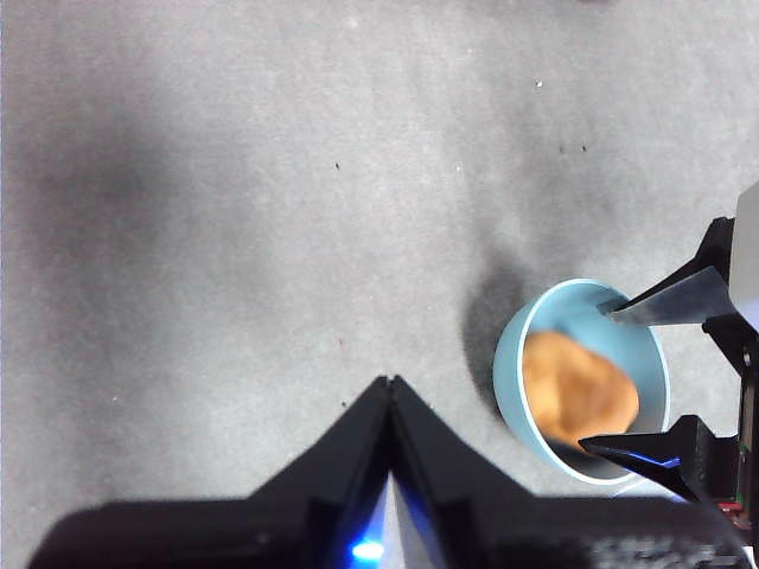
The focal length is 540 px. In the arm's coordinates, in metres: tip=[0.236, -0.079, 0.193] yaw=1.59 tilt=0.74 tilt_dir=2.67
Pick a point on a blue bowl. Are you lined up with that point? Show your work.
Blue bowl: pixel (571, 308)
Where the gripper would land if lowered vertically: (256, 429)
Error right in the image ≈ 0.195 m
Error up in the image ≈ 0.076 m
Image right, in the arm's axes = (cos(yaw), sin(yaw)) = (cos(1.59), sin(1.59)) = (-0.019, 1.000)
Image up, in the arm's axes = (-sin(yaw), cos(yaw)) = (-1.000, -0.019)
Move = error right · image right + error up · image up = 0.195 · (-0.019, 1.000) + 0.076 · (-1.000, -0.019) = (-0.080, 0.194) m
New position = tip + move = (0.236, -0.079) + (-0.080, 0.194) = (0.156, 0.115) m
Distance to move = √((-0.080)² + 0.194²) = 0.210 m
Lined up (within 0.02 m)? 0.210 ≥ 0.02, so no
